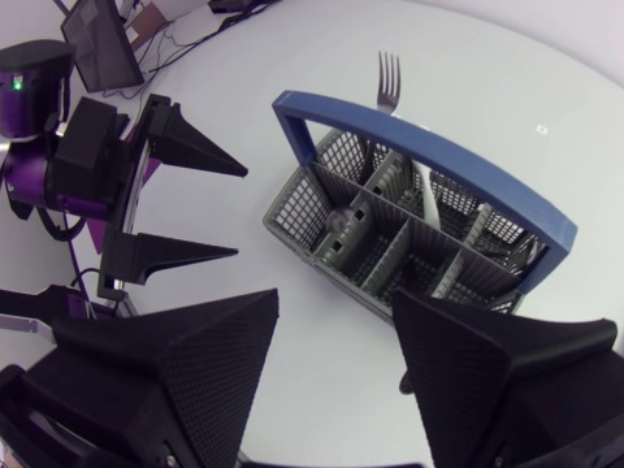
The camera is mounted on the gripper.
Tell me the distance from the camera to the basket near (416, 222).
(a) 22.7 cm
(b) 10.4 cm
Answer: (a)
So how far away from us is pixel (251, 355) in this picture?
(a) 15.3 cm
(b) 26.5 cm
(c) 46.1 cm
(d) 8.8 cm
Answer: (d)
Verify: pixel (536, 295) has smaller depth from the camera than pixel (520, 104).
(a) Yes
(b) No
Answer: (a)
